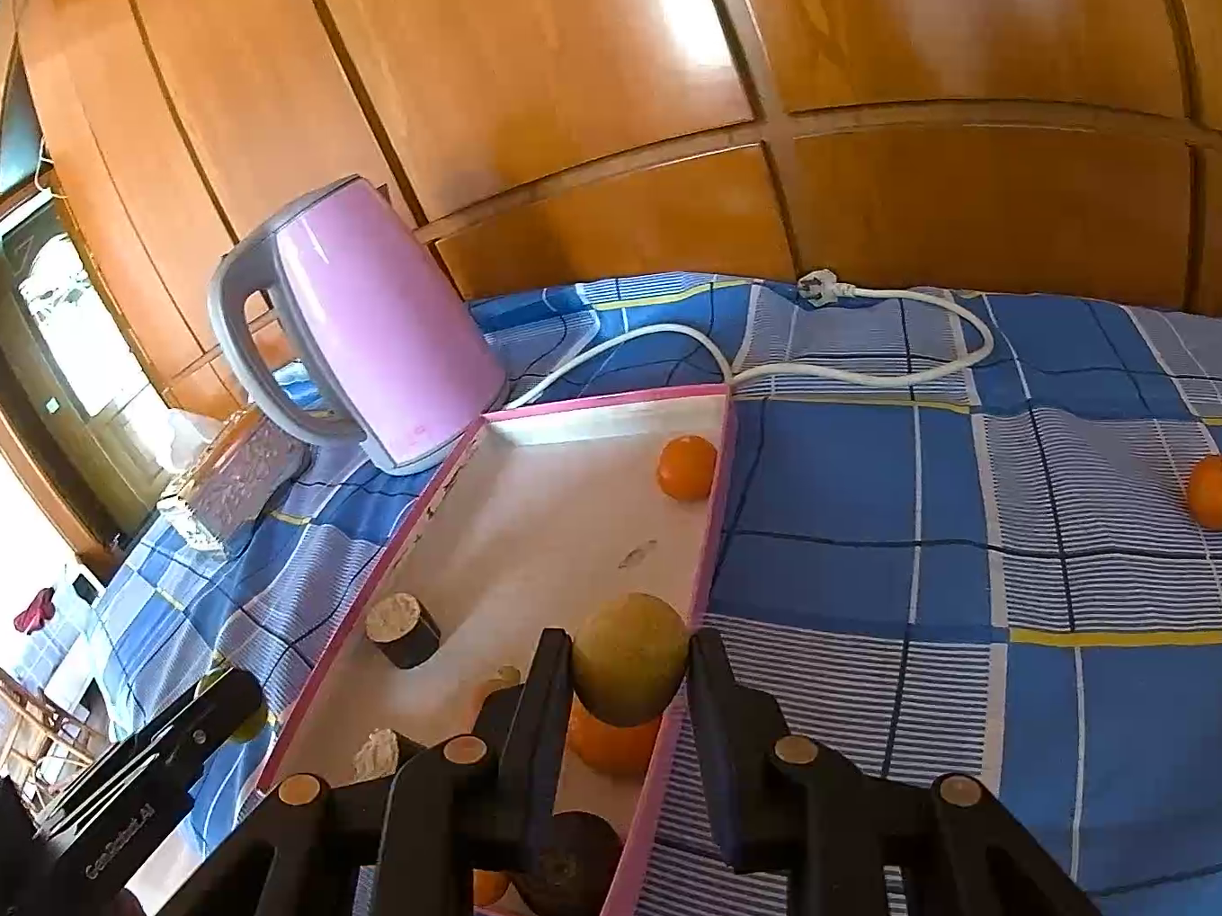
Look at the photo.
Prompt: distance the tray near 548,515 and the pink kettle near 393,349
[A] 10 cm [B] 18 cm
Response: B

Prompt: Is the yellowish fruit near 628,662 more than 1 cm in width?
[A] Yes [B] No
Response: A

